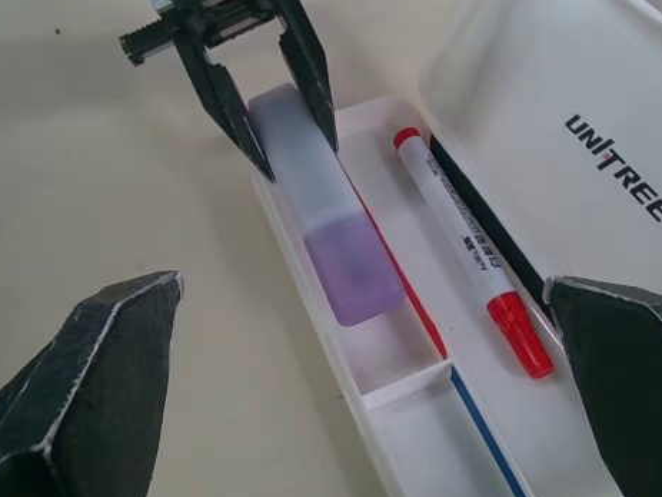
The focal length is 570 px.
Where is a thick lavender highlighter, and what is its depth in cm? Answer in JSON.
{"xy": [326, 218], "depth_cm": 21.0}
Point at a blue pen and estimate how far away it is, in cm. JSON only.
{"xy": [492, 446], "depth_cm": 18.8}
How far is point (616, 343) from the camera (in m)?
0.081
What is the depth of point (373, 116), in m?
0.286
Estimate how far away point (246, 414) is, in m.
0.207
